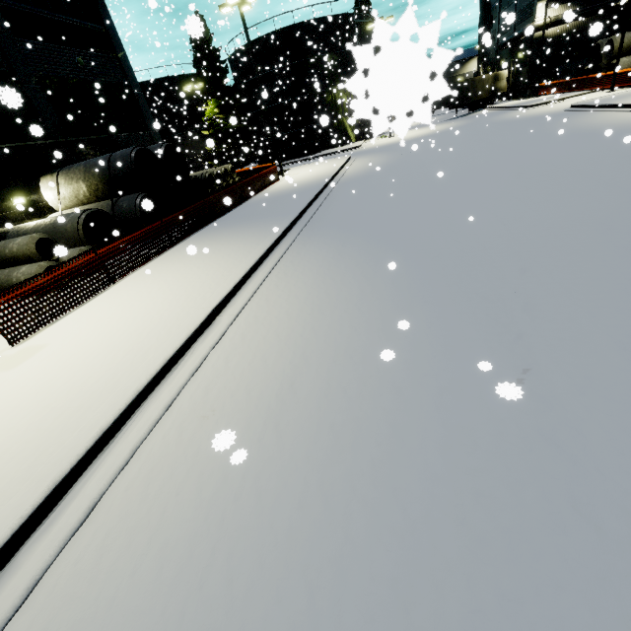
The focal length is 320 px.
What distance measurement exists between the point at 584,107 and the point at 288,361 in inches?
1082

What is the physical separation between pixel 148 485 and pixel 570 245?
7282 mm

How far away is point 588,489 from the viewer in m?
2.37

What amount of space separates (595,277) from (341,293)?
12.6ft

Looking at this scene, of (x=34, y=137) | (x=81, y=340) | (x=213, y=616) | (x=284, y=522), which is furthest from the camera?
(x=34, y=137)

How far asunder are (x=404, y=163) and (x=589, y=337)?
665 inches

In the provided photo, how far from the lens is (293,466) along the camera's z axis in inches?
121

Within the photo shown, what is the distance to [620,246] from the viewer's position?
5168mm

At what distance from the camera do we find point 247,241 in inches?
385

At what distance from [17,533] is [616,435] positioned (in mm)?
5353

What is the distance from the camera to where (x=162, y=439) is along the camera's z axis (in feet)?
12.4

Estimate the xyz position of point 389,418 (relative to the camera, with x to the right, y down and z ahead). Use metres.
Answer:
(0.78, 1.08, 3.31)

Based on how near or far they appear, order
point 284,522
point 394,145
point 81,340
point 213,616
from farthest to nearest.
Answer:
point 394,145
point 81,340
point 284,522
point 213,616

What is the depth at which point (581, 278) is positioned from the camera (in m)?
4.68

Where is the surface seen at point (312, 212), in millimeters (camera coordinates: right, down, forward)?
(-132, -3939, 12062)

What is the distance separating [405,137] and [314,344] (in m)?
34.1

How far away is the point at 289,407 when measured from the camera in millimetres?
3756

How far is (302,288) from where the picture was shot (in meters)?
6.56

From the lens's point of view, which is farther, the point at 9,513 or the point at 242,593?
the point at 9,513

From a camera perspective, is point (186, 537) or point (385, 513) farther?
point (186, 537)

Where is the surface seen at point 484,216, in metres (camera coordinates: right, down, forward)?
(4.17, -2.45, 7.79)

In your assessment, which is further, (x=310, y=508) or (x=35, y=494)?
(x=35, y=494)

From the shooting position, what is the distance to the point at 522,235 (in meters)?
6.38
